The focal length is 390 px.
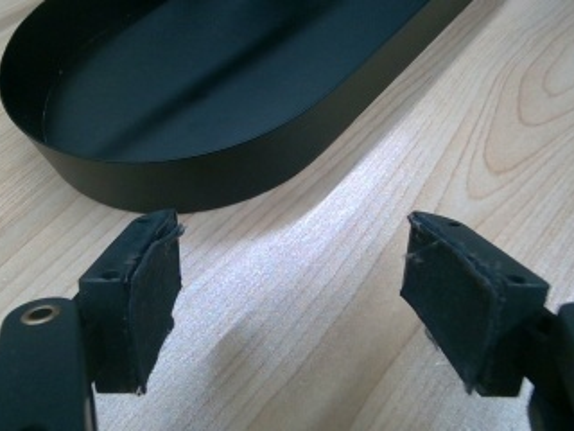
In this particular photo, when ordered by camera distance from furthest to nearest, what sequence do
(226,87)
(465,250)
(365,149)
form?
(226,87), (365,149), (465,250)

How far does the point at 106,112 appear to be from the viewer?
0.174 metres

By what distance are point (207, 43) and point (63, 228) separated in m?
0.117

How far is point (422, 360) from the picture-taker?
0.114 m

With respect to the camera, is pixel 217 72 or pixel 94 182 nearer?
pixel 94 182

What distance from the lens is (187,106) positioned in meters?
0.173

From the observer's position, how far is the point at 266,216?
0.142 meters

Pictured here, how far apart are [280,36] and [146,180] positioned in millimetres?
115

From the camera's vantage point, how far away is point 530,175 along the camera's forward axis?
147 millimetres

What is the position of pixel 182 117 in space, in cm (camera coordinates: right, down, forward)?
(-4.7, -4.3, 16.9)

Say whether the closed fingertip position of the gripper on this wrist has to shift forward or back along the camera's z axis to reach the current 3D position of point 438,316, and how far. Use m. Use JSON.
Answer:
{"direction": "back", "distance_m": 0.036}

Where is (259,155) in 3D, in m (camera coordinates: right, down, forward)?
(-0.010, -0.020, 0.130)

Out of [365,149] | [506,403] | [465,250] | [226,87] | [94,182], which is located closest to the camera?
[465,250]

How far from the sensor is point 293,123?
128 mm

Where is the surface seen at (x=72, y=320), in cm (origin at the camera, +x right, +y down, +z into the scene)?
(-3.7, 1.8, 6.4)

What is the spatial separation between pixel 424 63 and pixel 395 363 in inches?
5.36

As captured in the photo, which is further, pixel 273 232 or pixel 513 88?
pixel 513 88

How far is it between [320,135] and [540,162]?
8.2 cm

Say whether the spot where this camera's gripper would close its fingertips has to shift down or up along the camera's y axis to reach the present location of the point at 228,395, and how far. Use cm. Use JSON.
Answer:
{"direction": "down", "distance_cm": 4.5}

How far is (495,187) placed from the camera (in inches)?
5.70

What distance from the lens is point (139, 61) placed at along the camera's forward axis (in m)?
0.192

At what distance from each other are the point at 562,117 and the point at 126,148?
17.7 cm

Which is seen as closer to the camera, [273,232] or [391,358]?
[391,358]

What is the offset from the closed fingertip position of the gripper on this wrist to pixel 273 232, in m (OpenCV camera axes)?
(-0.006, 0.000, 0.026)

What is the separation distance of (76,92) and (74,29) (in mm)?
36

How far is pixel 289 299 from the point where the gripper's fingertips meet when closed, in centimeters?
2.4

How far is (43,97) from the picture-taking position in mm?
177
